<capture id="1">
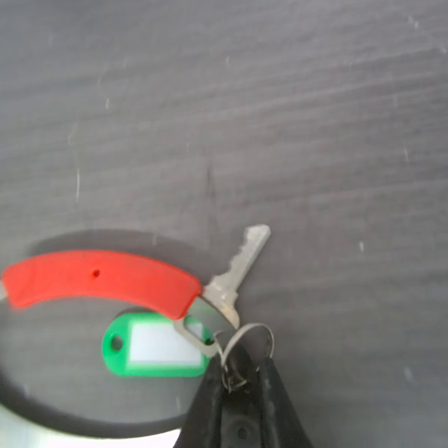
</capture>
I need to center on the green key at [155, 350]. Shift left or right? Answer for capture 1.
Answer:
left
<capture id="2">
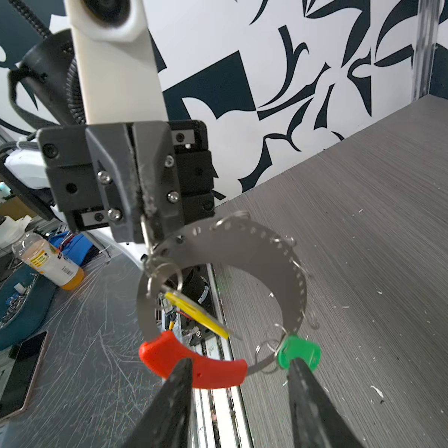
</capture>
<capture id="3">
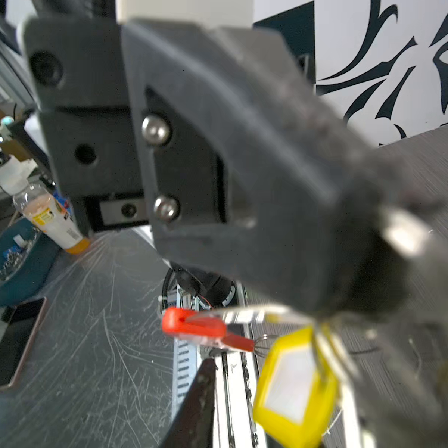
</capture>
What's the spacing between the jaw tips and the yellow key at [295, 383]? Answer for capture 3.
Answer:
~0.025m
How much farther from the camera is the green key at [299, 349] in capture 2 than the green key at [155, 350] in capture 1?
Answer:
0.066m
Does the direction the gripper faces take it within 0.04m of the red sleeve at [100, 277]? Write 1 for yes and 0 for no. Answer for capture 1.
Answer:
0
